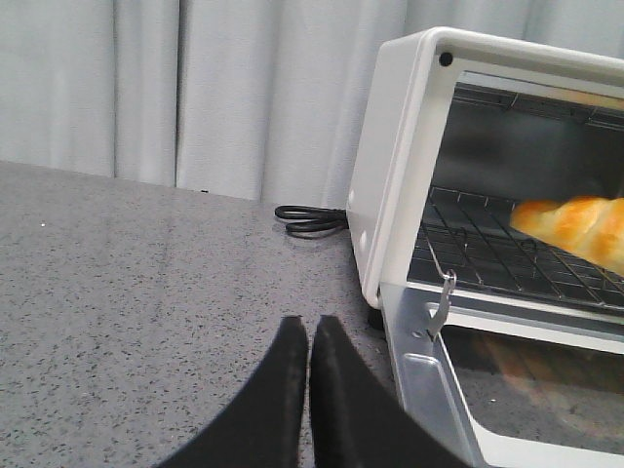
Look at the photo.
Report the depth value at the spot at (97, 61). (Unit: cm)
54.0
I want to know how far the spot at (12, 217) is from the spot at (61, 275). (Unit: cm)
12.8
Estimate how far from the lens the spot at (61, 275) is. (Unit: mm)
345
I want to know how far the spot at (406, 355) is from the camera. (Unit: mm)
244
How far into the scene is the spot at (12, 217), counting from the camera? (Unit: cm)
42.9
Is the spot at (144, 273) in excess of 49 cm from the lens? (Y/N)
N
